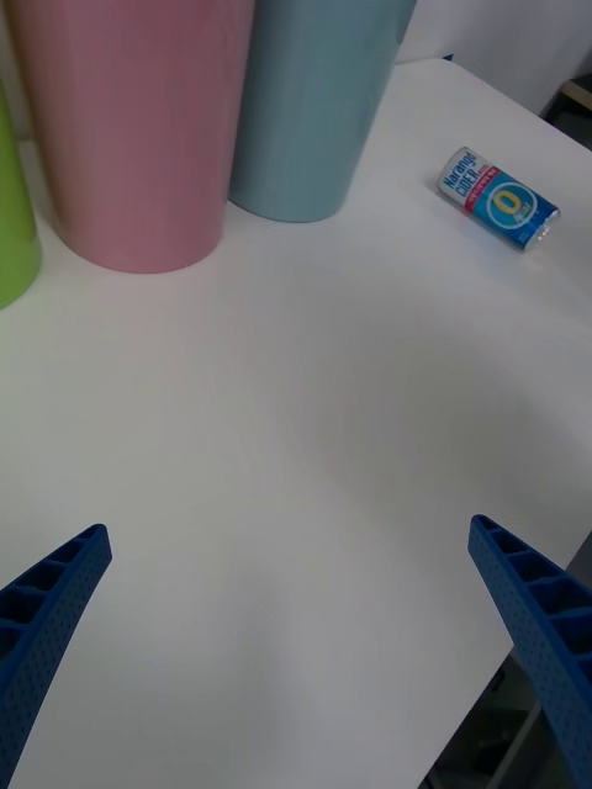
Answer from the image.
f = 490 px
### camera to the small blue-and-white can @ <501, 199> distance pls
517 millimetres

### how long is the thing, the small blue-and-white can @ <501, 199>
130 millimetres

